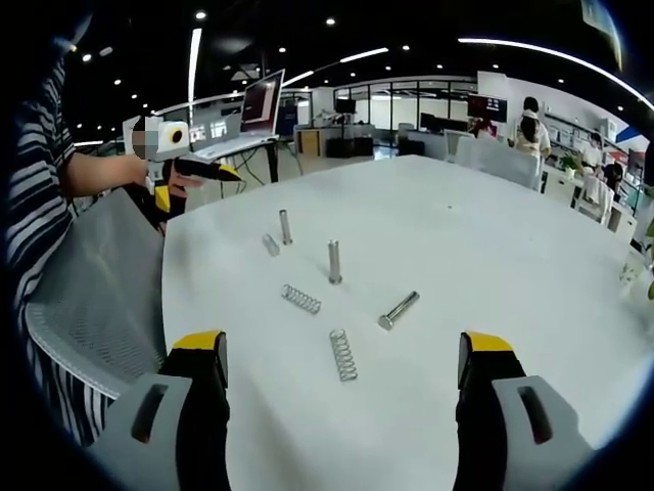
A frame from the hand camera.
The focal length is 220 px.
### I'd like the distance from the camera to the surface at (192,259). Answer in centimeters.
The camera is 32.7 cm from the surface at (192,259).

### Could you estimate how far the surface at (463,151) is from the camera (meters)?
Roughly 0.914 m from the viewpoint.

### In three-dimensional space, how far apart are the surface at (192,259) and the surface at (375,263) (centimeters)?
I get 31.2 cm.

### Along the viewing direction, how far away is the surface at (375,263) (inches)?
It's 11.9 in away.

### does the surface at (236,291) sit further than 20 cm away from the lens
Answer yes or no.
Yes.

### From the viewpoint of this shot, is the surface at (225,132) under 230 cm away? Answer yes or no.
No.

